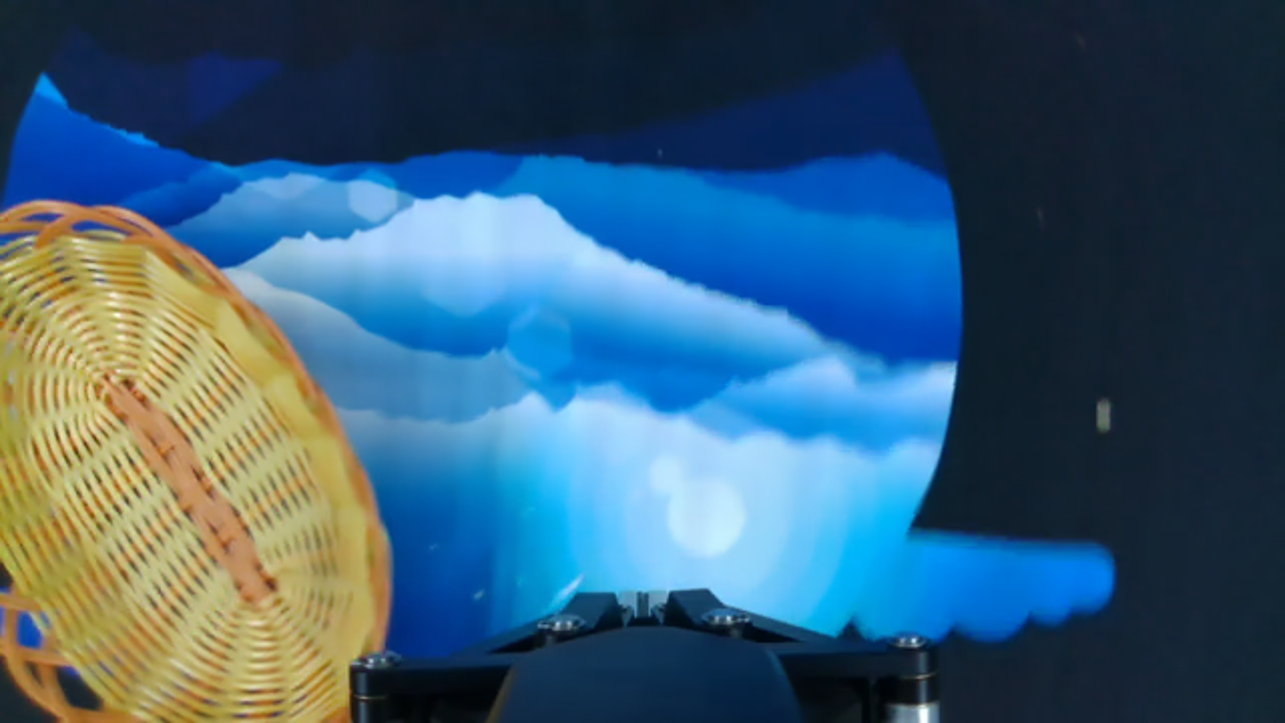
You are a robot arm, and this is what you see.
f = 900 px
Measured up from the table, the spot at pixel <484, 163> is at 0.000 metres.
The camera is 0.335 metres above the table.
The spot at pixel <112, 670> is 0.023 metres above the table.
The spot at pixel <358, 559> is 0.023 metres above the table.
